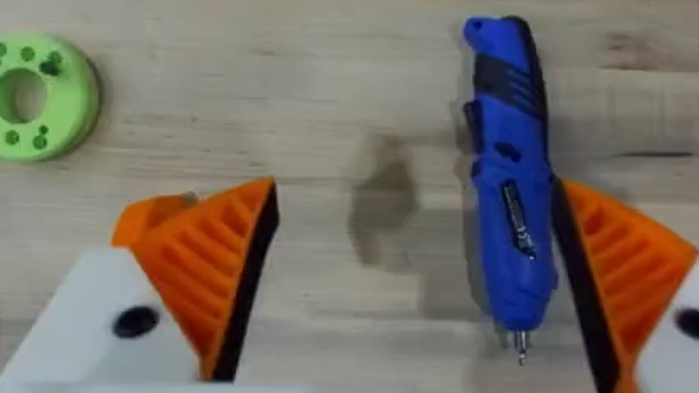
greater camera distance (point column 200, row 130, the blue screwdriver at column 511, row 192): point column 200, row 130
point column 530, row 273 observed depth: 365 millimeters
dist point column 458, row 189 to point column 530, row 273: 80 millimeters
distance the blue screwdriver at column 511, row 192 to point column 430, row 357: 136 millimeters
